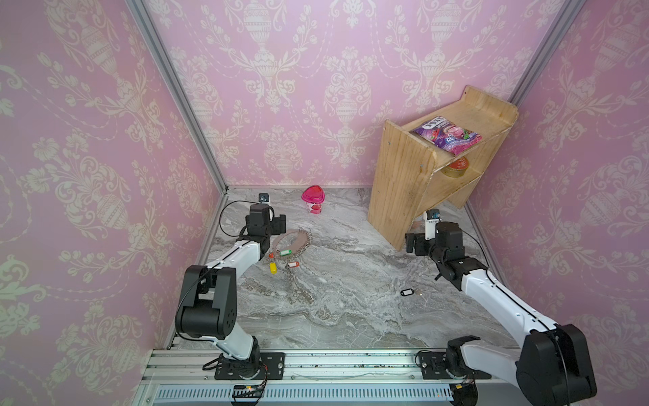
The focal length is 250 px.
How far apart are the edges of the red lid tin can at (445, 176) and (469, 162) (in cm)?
10.1
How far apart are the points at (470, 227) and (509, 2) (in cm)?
76.9
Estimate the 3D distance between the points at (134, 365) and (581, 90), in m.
1.470
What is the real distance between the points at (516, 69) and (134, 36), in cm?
120.4
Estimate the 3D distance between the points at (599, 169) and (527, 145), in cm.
27.0
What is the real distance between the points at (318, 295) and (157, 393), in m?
0.527
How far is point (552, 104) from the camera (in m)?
0.792
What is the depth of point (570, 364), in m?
0.425
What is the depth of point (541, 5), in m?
0.720
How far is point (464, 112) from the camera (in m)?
0.877
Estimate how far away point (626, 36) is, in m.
0.594
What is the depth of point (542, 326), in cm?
43.3
